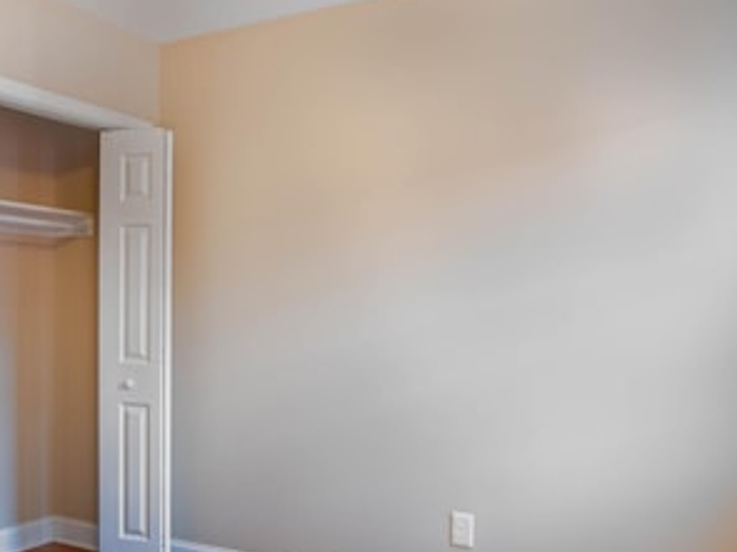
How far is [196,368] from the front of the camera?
11.6 ft

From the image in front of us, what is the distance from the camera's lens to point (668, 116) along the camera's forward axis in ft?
9.33

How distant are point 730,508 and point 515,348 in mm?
849

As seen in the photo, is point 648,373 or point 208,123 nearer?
point 648,373

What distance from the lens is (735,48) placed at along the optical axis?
2779 mm

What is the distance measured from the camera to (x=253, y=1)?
3.24 meters

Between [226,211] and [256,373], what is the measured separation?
763mm

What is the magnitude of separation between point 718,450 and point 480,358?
82 cm

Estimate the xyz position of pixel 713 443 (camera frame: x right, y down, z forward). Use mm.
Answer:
(1112, 563, 2748)

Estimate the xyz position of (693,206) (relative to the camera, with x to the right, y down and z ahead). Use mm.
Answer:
(1049, -223, 2800)

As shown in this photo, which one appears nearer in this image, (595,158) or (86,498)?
(595,158)

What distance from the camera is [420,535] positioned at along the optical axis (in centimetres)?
310

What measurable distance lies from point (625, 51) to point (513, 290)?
908 mm

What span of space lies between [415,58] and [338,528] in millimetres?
1960

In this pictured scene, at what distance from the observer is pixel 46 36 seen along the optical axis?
3.02 metres

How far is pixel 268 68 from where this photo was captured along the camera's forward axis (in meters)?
3.46

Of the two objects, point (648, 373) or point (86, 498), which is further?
point (86, 498)

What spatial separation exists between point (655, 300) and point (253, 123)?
180 cm

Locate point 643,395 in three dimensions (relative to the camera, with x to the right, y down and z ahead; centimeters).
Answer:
(92, 42, 283)

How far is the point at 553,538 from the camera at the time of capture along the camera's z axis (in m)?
2.91

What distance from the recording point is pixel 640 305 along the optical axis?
2.85m
